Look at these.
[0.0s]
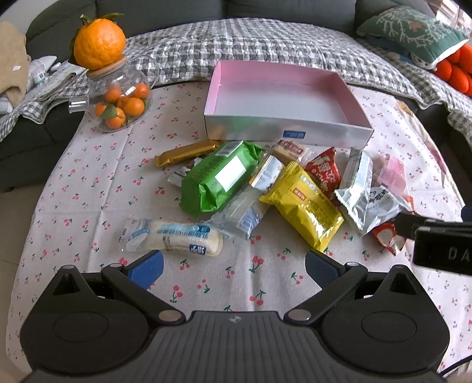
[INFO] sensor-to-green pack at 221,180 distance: 22.4 cm.
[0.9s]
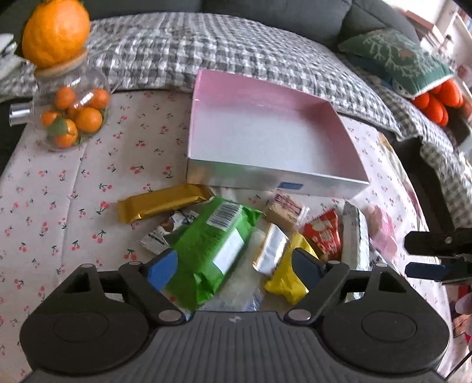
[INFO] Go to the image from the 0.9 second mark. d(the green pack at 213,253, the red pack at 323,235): 12.1 cm.
